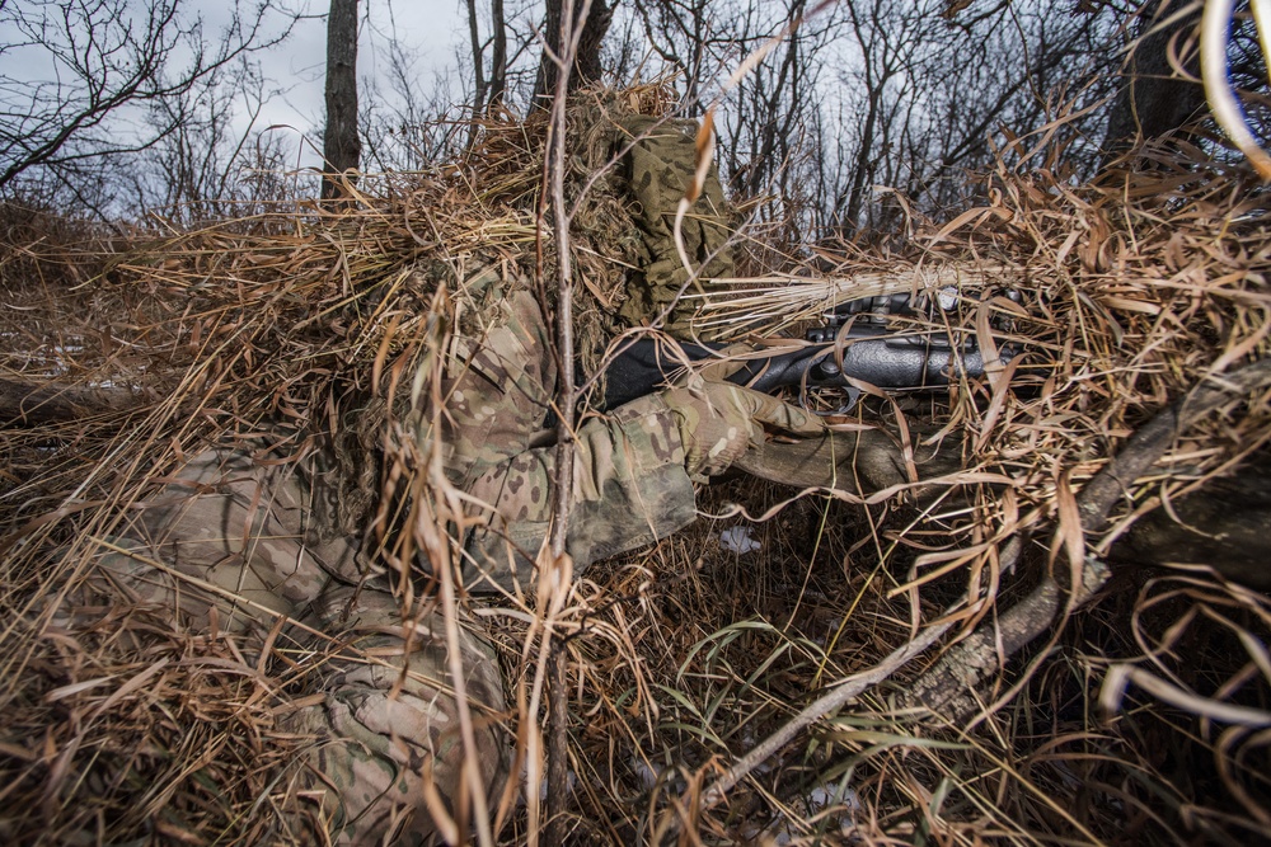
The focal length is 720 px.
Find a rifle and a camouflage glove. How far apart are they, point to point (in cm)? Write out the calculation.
Rifle: at (822, 356), depth ≈ 108.6 cm
Camouflage glove: at (728, 423), depth ≈ 103.7 cm
Difference across the image ≈ 18.0 cm
Depth difference = 108.6 - 103.7 = 4.9 cm
Straight-line distance = sqrt(difference across the image^2 + depth difference^2) = sqrt(18.0^2 + 4.9^2) = 18.7 cm
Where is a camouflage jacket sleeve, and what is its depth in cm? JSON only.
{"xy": [524, 466], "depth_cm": 99.4}
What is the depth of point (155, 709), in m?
0.789
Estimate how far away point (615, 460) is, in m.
1.003
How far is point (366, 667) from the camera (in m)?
0.879
